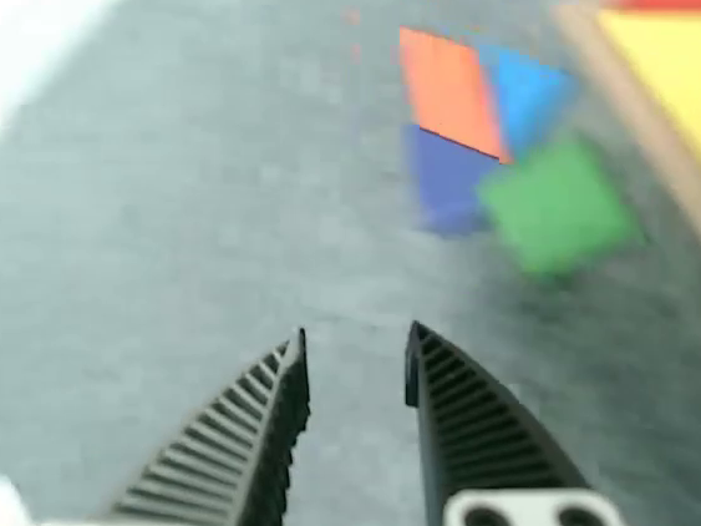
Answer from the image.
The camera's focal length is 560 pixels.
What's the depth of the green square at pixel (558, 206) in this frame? 0.168 metres.
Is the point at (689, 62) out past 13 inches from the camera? No.
